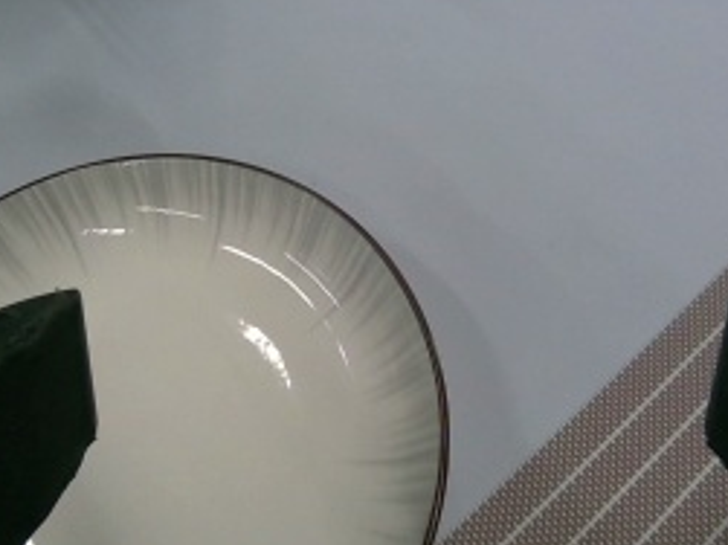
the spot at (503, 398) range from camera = 21.2 centimetres.
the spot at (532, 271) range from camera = 23.5 centimetres.
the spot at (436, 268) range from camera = 23.7 centimetres.
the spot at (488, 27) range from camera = 30.1 centimetres.
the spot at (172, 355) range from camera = 20.8 centimetres.
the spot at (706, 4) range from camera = 30.5 centimetres.
